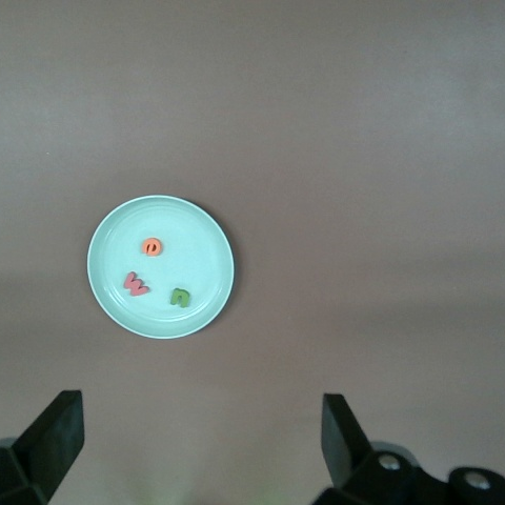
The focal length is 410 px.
Tool tip moves 77 centimetres along its heading. Still short of the green plate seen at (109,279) afterwards? Reply YES or NO.
Answer: NO
Where's the green plate relative to the claw, left or right?
Answer: Pretty sure it's left.
